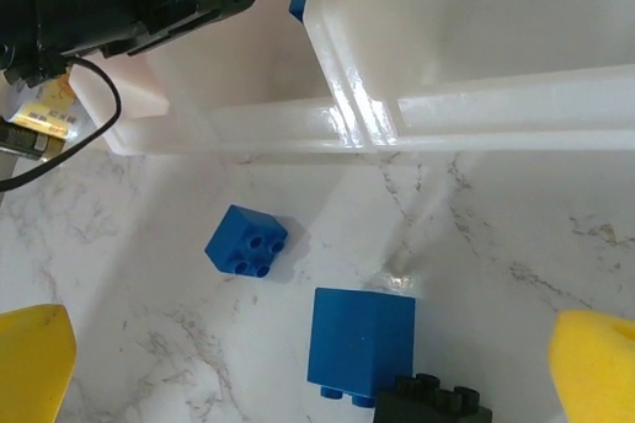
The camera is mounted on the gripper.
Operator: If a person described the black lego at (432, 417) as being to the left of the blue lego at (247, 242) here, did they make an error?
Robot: yes
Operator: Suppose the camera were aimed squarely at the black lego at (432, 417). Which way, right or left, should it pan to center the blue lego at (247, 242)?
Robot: left
